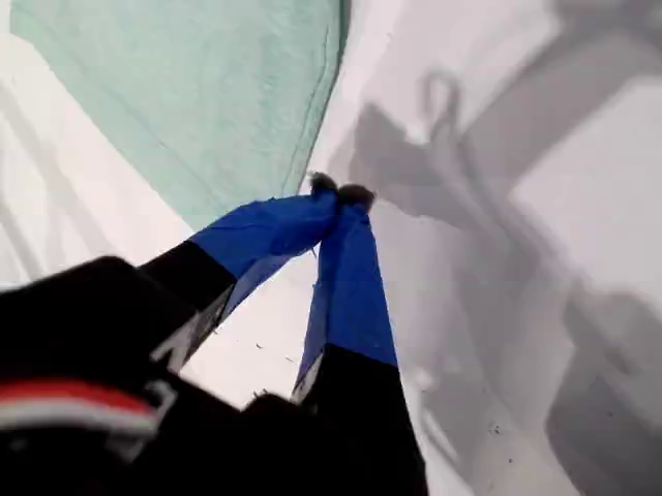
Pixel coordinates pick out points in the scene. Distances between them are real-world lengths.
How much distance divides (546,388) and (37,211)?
0.424 metres

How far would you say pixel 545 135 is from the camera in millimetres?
139

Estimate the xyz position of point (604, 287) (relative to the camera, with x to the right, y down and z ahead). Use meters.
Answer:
(0.075, 0.011, 0.139)

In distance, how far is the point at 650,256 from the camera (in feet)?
0.424

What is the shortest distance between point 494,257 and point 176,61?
176 millimetres

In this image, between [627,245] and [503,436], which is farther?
[503,436]

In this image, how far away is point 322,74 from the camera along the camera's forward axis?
18.4 cm

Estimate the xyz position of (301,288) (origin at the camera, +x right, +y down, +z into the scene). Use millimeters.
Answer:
(-12, 18, 225)

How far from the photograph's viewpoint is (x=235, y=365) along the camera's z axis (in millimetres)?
279

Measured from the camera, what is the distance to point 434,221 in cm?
16.9

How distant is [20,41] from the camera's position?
0.373 meters

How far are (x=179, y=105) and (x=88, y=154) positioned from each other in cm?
12.4

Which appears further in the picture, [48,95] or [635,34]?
[48,95]

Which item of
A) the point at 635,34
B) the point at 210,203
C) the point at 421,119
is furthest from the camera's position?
the point at 210,203

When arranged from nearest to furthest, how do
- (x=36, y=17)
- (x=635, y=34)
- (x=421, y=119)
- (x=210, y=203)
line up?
1. (x=635, y=34)
2. (x=421, y=119)
3. (x=210, y=203)
4. (x=36, y=17)

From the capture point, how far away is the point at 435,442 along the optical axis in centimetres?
19.2

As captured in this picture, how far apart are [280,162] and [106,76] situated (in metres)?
0.151

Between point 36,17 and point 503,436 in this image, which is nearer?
point 503,436

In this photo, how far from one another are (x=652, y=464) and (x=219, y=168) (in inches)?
7.86

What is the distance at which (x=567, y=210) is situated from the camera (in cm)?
14.0

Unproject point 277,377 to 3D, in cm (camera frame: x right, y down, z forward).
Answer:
(-2.5, 6.5, 25.4)

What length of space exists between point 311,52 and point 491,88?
7.0 cm

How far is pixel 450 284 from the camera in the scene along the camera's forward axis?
171 millimetres
